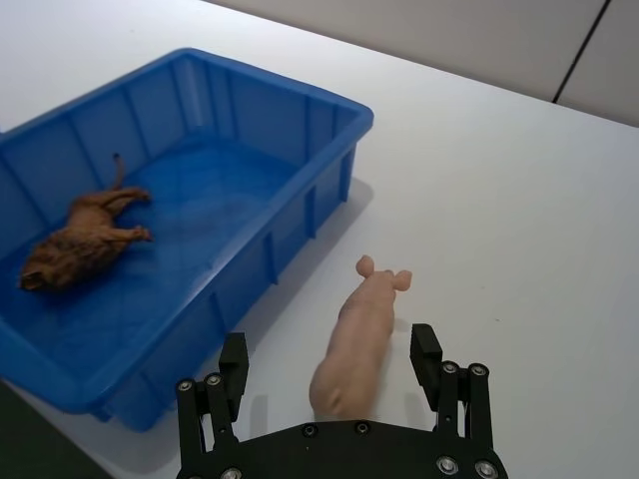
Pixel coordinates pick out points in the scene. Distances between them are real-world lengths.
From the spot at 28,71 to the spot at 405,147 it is 425 mm.
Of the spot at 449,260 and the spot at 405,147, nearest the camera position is the spot at 449,260.
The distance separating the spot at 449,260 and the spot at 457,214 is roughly 52 mm.
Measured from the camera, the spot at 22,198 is 248 mm away.
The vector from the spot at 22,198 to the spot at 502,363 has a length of 316 mm.
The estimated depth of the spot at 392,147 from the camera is 373 mm.
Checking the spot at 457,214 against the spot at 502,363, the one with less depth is the spot at 502,363.
